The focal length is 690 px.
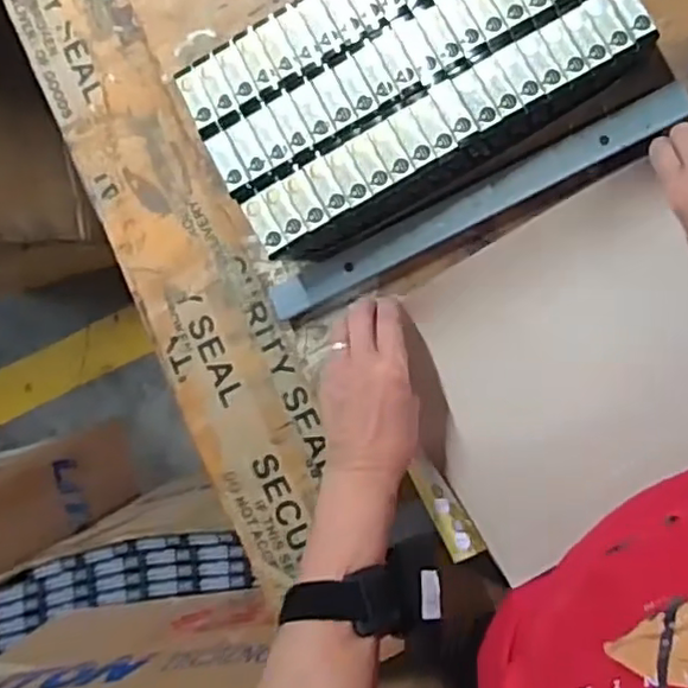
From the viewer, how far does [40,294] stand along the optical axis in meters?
1.59

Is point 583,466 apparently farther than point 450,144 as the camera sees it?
Yes

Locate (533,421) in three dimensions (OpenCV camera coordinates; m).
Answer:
(0.189, 0.071, 0.668)

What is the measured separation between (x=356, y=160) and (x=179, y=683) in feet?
1.81

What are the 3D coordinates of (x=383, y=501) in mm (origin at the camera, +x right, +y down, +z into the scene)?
(34, 100, 501)

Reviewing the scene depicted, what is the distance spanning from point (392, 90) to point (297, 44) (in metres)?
0.09

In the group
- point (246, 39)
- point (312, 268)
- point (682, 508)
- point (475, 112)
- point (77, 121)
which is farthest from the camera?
point (77, 121)

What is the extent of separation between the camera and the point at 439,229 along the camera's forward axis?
556mm

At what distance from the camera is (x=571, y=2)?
1.460 feet

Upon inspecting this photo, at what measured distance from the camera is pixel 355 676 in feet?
1.44

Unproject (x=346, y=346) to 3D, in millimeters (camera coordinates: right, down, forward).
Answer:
(8, -3, 531)

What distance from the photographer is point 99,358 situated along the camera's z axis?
164.1cm

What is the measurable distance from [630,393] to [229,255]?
0.38 metres

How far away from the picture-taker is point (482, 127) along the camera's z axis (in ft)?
1.56

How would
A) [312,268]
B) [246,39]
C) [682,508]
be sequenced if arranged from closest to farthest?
[682,508], [246,39], [312,268]

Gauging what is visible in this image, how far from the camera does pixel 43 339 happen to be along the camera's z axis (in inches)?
64.67

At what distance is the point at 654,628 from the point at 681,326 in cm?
33.6

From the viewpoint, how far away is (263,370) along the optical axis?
64.1 centimetres

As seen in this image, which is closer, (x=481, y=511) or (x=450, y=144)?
(x=450, y=144)

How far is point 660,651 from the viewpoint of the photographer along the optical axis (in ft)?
0.95

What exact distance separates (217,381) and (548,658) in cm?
39.9

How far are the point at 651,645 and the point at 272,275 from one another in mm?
421

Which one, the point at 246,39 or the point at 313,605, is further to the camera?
the point at 246,39
